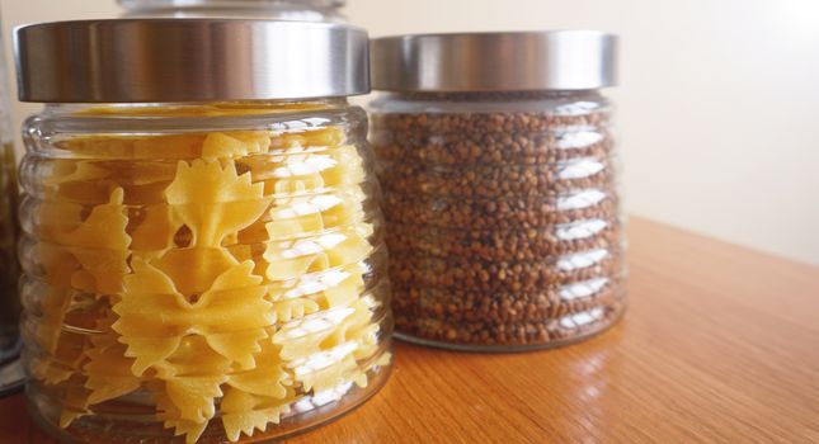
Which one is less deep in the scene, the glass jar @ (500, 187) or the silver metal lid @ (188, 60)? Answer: silver metal lid
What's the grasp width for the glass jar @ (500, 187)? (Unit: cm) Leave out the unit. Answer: 11.9
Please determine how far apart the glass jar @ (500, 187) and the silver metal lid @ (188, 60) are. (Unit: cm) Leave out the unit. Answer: 13.2
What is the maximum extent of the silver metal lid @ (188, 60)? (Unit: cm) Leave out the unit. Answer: 10.5
